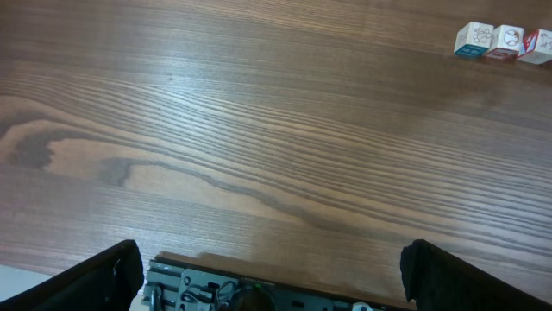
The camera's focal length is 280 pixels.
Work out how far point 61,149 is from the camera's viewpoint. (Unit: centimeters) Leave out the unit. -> 40
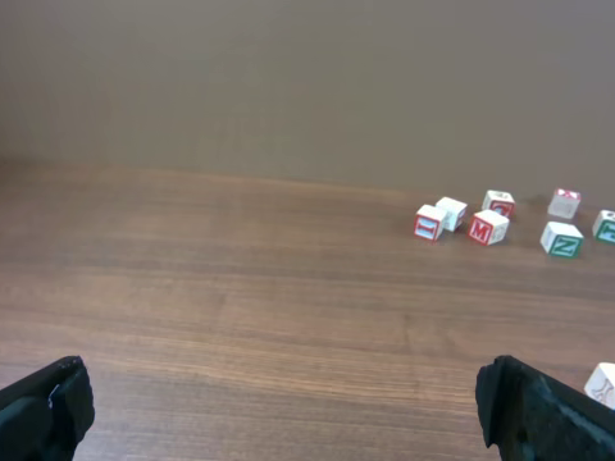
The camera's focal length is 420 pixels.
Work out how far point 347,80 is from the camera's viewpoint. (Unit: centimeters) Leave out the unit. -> 55
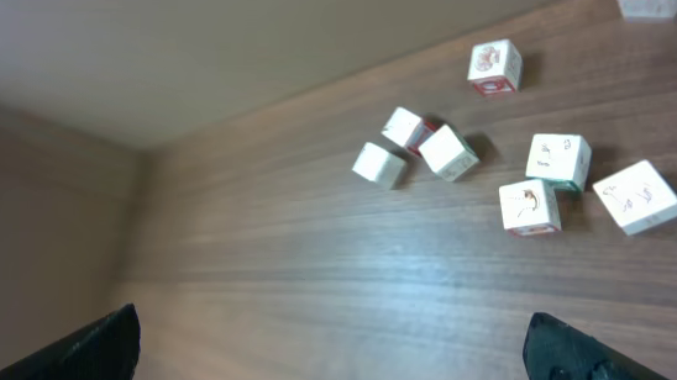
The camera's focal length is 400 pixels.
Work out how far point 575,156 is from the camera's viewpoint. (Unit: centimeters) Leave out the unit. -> 25
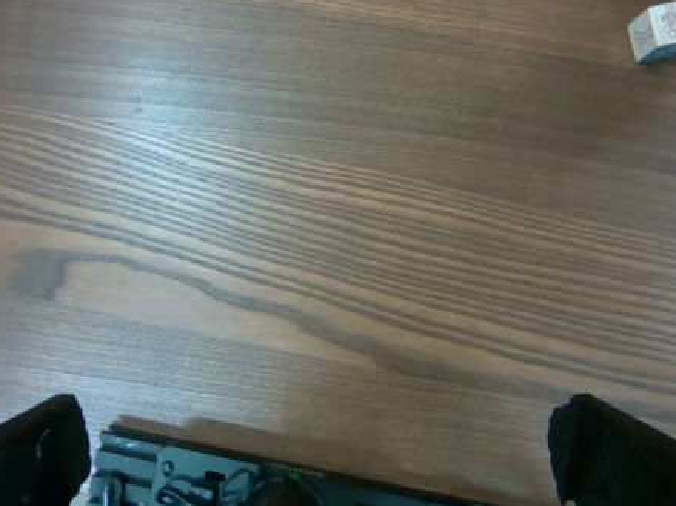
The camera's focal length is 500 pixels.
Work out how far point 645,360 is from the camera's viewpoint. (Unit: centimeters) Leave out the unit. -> 38
